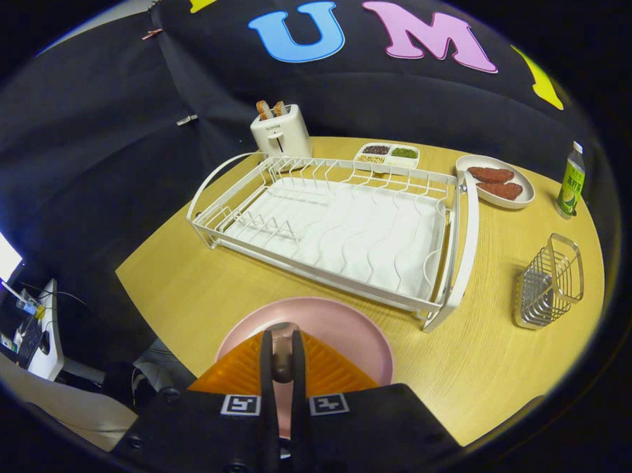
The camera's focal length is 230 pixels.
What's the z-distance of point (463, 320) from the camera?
about 22 cm
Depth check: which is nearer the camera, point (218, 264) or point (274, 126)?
point (218, 264)
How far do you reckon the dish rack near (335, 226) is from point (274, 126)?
about 30 cm
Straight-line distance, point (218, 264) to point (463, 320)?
about 38 cm
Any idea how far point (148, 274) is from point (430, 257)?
about 51 cm
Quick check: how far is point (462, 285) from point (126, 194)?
about 96 cm
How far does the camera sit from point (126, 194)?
about 63 cm
